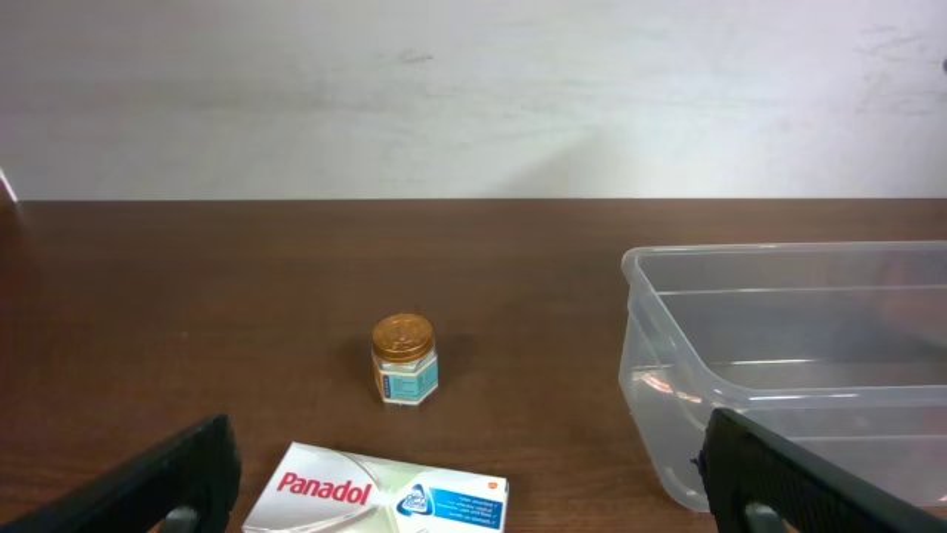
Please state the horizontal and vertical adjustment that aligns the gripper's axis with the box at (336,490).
68 millimeters to the left; 132 millimeters down
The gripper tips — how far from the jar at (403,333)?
about 220 millimeters
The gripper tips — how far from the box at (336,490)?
about 176 millimeters
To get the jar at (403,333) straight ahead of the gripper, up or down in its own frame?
down
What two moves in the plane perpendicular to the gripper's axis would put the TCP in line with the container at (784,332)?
229 millimeters to the right; 125 millimeters down
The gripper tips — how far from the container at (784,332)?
about 344 millimeters
